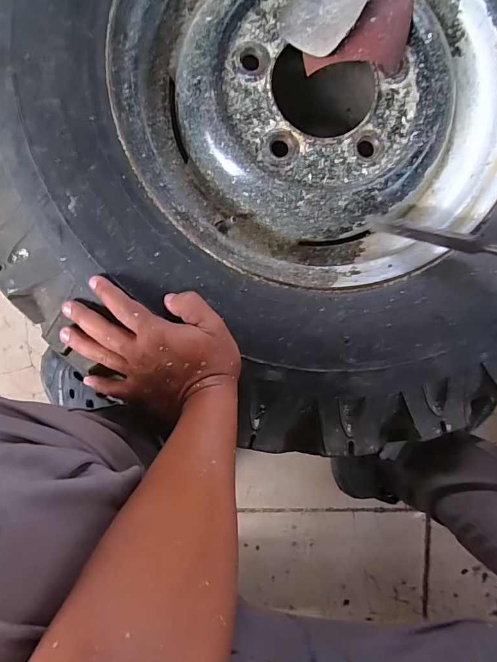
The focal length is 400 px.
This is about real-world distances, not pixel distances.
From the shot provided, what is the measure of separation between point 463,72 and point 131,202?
41.7 centimetres

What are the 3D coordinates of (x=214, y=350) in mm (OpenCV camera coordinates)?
(-29, 16, 336)

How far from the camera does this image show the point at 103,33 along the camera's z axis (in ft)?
1.222

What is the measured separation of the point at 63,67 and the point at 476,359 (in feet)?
1.578

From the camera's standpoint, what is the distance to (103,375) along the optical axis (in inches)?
14.88

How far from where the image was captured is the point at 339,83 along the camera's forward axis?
60.2 centimetres

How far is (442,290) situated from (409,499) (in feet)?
0.850

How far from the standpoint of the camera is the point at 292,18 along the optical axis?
410 mm

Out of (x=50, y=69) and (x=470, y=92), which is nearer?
(x=50, y=69)

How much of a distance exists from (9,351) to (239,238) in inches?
14.23

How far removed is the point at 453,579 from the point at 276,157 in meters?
0.721

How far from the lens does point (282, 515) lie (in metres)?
0.609

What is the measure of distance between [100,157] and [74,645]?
363 millimetres

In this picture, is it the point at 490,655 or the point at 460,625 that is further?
the point at 460,625

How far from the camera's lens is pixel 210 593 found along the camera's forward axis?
7.64 inches

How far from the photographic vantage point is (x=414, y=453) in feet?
1.651

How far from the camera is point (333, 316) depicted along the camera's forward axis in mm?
399

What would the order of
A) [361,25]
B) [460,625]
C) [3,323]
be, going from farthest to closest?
[3,323] → [361,25] → [460,625]

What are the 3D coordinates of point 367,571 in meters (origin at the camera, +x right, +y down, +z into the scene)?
(0.183, 0.371, 0.634)

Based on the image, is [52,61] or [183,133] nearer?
[52,61]

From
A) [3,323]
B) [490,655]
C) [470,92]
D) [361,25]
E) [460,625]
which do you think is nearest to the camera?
[490,655]

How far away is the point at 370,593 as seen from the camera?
633 mm

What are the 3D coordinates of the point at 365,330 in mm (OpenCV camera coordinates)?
(115, -1, 399)
